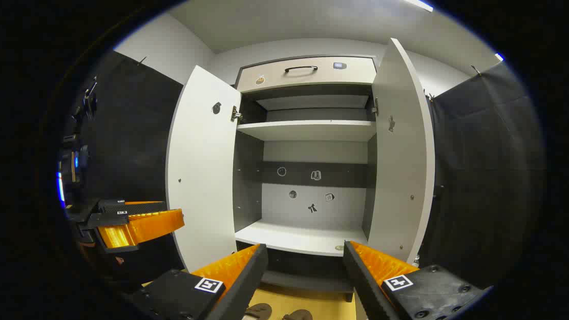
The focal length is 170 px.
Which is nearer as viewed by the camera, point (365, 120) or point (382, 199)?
point (382, 199)

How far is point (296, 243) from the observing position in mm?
488

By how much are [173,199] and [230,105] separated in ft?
1.288

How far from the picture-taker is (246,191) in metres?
0.653

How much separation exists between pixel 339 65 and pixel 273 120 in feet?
1.481

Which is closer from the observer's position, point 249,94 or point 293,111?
point 249,94

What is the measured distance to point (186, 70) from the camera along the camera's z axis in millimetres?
1096

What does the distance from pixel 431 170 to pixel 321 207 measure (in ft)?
1.949

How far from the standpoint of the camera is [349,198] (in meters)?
0.661

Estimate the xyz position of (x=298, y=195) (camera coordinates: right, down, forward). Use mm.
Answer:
(65, 187, 734)

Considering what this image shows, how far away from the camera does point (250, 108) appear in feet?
2.178

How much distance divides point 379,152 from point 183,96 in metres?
0.543

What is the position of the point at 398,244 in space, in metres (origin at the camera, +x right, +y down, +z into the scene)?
(0.186, 0.157, 0.186)

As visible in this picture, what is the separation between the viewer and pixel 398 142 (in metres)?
0.257

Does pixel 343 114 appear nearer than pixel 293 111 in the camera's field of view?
Yes

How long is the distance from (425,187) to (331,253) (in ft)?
1.277

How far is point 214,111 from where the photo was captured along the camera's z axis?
45.3cm

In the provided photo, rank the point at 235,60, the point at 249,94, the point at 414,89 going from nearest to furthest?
1. the point at 414,89
2. the point at 249,94
3. the point at 235,60

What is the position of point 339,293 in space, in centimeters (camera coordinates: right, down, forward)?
(17.3, 52.3, 35.7)

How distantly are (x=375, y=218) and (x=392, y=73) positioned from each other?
40.7cm

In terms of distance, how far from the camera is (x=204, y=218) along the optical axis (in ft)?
1.316

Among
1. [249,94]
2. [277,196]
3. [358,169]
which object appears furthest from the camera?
[277,196]

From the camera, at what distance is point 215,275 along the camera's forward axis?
78mm
